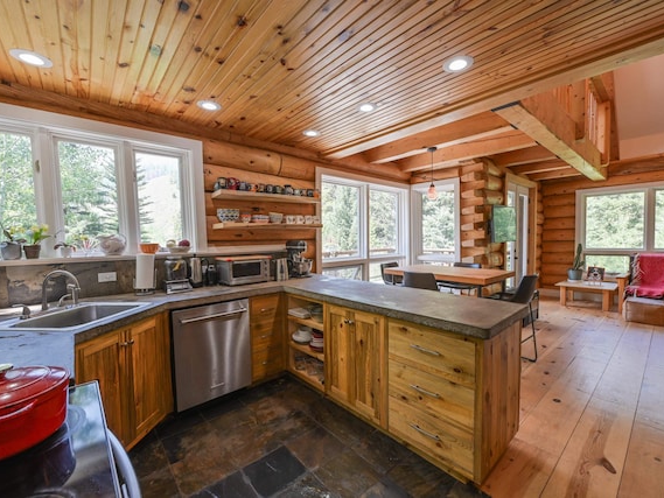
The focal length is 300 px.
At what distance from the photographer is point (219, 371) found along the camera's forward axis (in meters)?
2.34

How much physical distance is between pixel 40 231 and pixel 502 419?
3188 mm

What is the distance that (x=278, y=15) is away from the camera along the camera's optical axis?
1.44 meters

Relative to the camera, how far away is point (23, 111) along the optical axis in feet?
7.05

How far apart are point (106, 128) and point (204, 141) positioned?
2.48ft

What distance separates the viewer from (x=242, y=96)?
2.29m

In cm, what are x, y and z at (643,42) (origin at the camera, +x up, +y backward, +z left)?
(114, -160, -172)

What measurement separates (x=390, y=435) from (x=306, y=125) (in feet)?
8.69

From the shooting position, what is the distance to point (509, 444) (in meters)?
1.80

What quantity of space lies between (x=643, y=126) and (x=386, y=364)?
5804mm

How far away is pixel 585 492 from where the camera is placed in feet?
4.81

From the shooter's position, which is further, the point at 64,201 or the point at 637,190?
the point at 637,190

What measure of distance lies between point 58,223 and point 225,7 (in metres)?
2.04

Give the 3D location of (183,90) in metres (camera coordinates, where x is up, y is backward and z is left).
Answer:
(1.15, -2.21, 1.07)

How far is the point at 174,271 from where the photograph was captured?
2572 millimetres

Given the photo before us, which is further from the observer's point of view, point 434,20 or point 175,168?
point 175,168

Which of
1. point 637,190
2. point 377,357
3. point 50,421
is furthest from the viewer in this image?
point 637,190

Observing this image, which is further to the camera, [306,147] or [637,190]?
[637,190]

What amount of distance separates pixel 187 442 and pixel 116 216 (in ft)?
6.07

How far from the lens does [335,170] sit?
3999 millimetres

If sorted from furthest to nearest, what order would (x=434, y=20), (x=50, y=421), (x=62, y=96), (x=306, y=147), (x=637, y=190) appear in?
(x=637, y=190), (x=306, y=147), (x=62, y=96), (x=434, y=20), (x=50, y=421)

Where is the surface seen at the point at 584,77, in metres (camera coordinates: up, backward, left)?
(1.15, -1.95, -1.69)

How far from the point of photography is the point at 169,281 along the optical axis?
8.23ft
